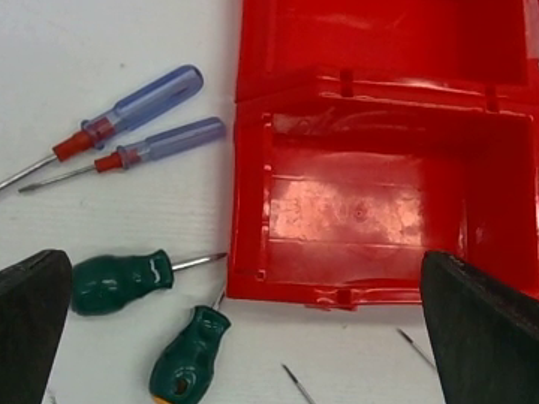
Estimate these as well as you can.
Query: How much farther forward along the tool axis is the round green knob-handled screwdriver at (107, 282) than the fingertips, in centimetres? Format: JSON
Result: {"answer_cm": 8.5}
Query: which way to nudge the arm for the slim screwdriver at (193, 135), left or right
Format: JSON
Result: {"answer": "left"}
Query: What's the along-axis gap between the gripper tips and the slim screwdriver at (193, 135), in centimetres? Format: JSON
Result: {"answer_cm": 18.1}
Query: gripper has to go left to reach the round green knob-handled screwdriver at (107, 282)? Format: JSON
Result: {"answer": true}
